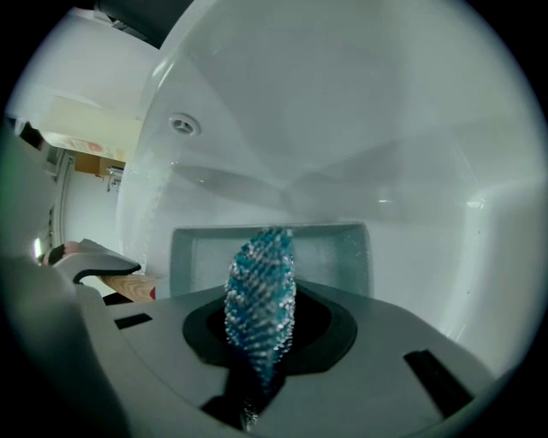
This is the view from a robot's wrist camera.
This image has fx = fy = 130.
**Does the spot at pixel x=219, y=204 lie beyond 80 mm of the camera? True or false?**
true

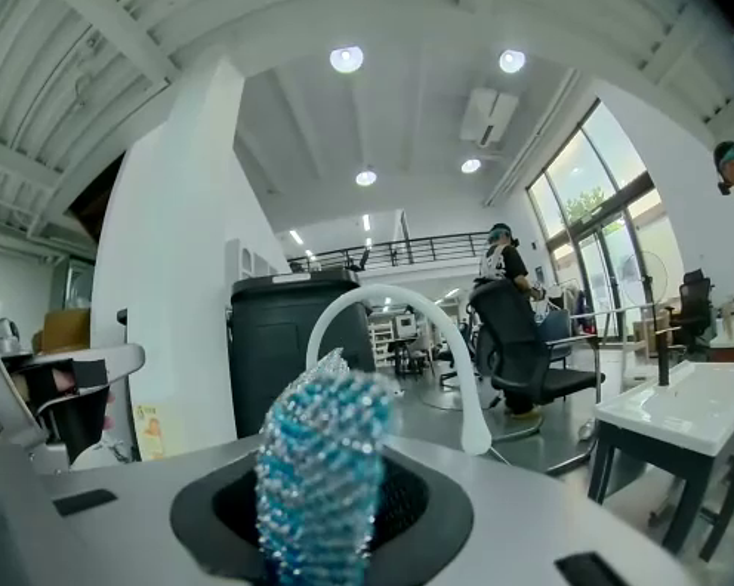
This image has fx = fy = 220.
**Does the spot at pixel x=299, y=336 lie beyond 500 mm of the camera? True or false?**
true

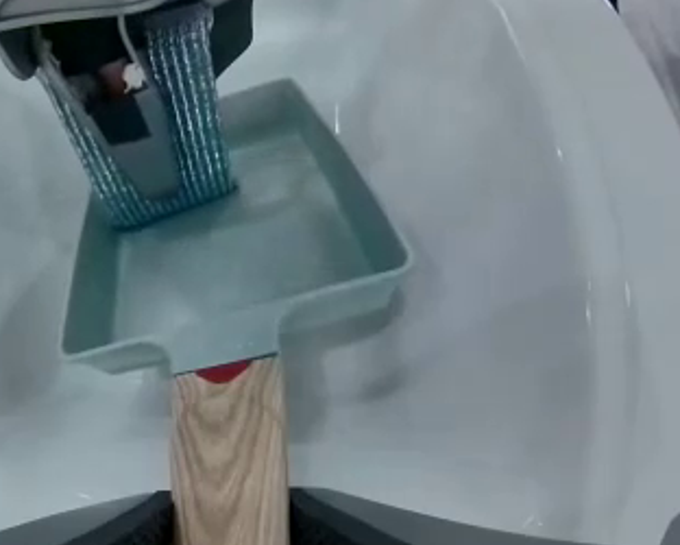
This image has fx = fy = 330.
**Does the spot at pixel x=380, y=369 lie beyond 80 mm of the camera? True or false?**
true

